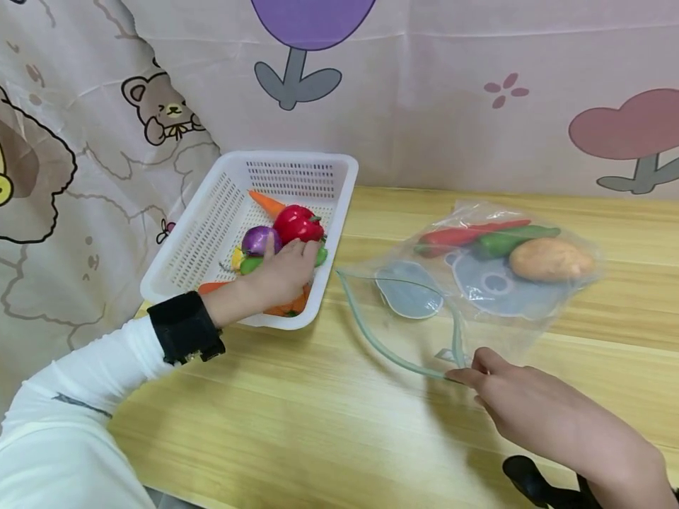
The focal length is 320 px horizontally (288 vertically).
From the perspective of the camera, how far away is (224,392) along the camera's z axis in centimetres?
44.4

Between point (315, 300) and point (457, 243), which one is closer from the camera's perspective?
point (315, 300)

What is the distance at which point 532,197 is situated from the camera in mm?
604

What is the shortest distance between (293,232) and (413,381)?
0.284 meters

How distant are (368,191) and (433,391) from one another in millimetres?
402

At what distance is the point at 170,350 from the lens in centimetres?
29.3

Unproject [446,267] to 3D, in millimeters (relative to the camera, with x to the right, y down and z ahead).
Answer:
(166, 22, 530)

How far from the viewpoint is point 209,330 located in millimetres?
306

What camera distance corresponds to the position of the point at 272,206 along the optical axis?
0.595 m

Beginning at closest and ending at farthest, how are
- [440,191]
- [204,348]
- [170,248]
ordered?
[204,348], [170,248], [440,191]

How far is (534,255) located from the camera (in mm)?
483

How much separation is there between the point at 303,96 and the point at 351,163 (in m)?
0.142

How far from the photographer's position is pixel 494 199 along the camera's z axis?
0.594 m

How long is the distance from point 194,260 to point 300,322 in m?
0.246

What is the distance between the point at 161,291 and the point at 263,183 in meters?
0.300

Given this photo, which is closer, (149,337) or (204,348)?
(149,337)

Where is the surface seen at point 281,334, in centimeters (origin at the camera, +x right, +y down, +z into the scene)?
(-9.0, 13.8, 49.2)

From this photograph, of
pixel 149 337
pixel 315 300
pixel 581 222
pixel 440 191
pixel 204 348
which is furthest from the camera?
pixel 440 191

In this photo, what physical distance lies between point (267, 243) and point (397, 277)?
8.09 inches

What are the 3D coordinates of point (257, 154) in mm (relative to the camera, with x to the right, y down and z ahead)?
(-155, -210, 599)

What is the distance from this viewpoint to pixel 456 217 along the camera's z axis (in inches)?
21.68

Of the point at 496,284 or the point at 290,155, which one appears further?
the point at 290,155

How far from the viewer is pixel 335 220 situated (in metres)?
0.479
